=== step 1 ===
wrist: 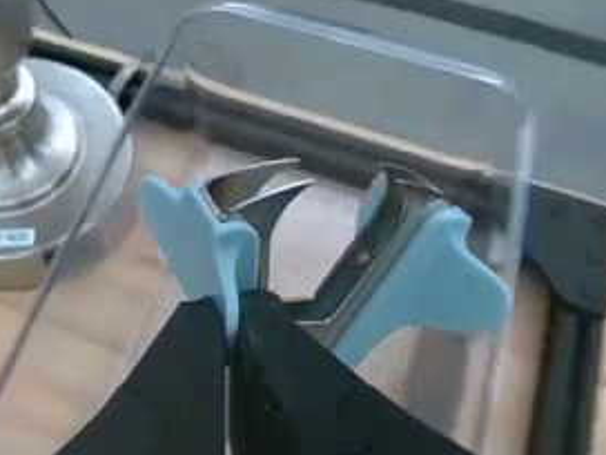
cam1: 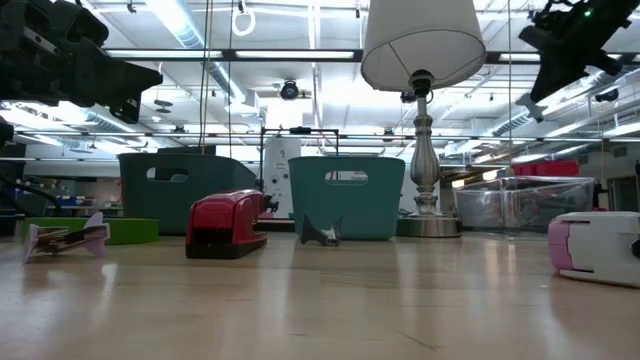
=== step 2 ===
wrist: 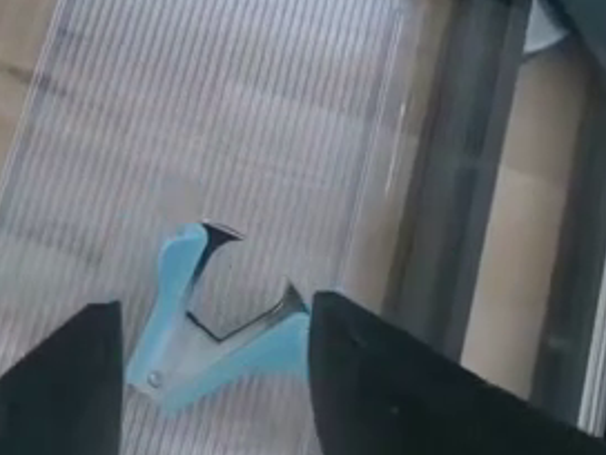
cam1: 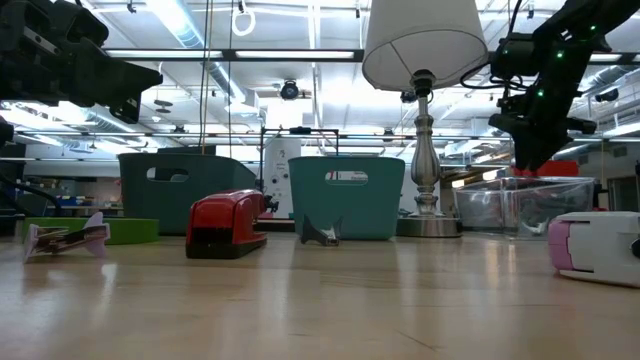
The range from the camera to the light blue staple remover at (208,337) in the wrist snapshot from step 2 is 0.222 meters.
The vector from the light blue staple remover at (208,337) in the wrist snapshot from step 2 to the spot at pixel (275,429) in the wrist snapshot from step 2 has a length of 0.037 meters.
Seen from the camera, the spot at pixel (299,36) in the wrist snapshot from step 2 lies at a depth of 0.254 meters.
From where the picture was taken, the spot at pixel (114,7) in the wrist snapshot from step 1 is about 1.543 meters away.
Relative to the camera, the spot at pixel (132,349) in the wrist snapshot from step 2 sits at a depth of 0.223 meters.
